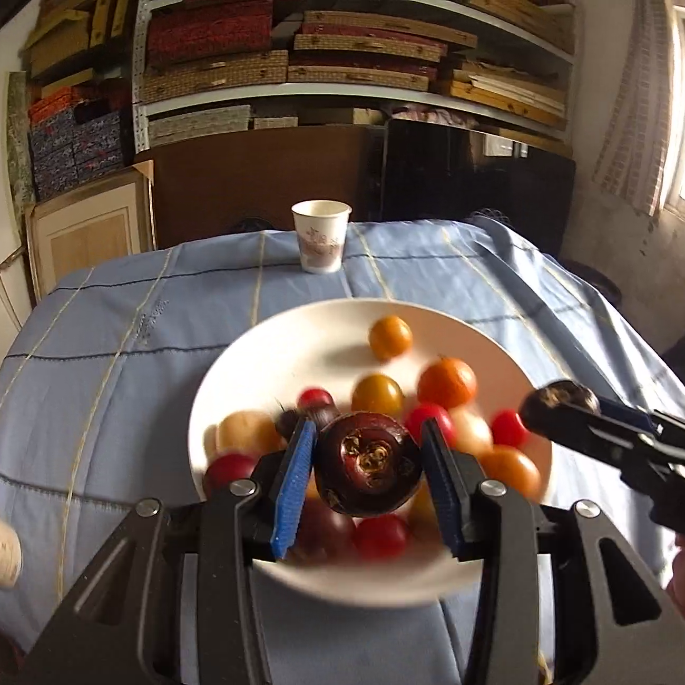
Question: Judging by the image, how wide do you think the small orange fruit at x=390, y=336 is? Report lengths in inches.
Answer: About 1.4 in.

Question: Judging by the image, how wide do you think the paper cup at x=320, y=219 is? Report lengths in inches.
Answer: About 2.4 in.

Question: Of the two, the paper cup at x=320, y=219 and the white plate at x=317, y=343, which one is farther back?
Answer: The paper cup.

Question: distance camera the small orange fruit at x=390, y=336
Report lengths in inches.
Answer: About 10.4 in.

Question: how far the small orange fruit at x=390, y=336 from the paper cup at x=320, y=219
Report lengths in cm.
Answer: About 18.2 cm.

